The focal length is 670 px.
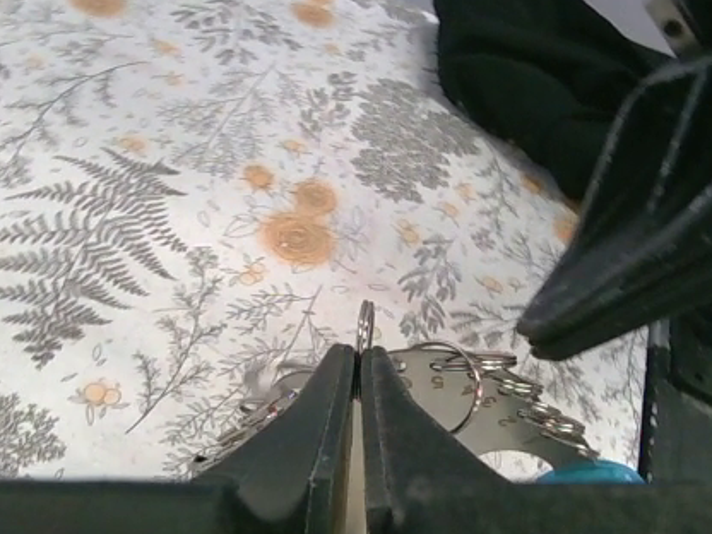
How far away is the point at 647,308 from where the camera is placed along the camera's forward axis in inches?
5.89

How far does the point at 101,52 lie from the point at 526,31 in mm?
326

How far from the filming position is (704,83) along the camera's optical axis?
0.16 metres

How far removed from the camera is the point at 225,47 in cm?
52.3

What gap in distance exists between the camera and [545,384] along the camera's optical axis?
1.276 ft

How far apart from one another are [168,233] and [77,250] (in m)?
0.05

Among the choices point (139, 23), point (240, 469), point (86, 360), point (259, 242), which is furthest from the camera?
point (139, 23)

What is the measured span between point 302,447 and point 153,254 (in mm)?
299

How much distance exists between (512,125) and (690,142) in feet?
1.27

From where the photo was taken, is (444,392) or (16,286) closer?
(444,392)

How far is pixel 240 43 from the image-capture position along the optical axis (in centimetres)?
53.2

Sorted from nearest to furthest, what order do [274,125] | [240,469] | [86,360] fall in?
[240,469] → [86,360] → [274,125]

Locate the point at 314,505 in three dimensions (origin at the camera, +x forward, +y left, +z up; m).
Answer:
(0.067, 0.004, -0.024)

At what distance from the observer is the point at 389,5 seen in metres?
0.66

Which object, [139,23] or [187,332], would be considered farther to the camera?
[139,23]

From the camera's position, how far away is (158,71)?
47.7 cm

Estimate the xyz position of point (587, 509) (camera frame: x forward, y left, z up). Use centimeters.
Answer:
(3.3, -1.2, -1.2)

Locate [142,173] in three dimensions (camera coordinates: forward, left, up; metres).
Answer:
(0.406, 0.129, 0.057)

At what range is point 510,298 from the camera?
0.43 m

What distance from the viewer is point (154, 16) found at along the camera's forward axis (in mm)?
522

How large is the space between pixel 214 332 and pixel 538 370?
0.19m

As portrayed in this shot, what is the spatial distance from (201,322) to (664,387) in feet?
0.94
